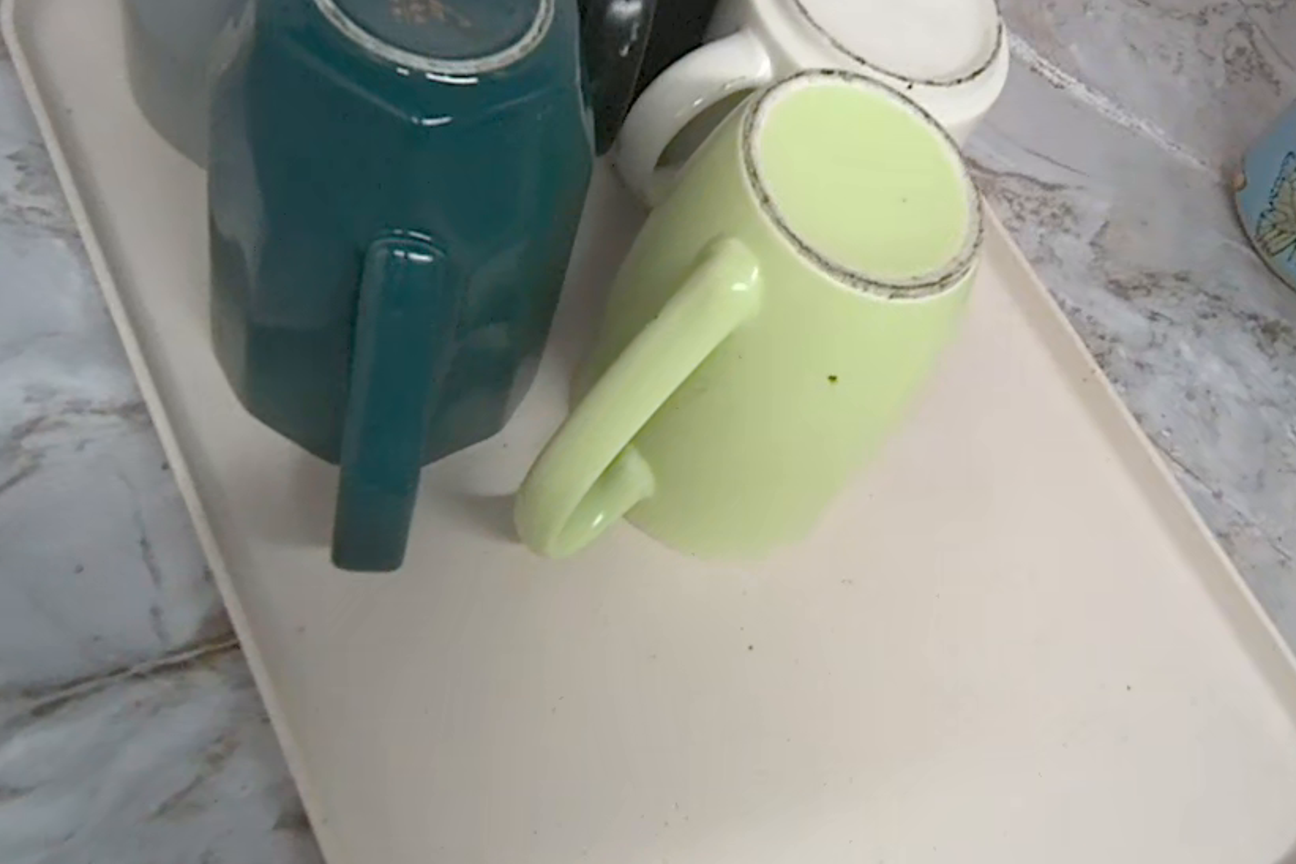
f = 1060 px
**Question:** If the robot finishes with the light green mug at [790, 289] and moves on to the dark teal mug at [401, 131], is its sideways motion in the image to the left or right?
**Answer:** left

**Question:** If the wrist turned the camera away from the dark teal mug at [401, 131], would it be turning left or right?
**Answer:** right

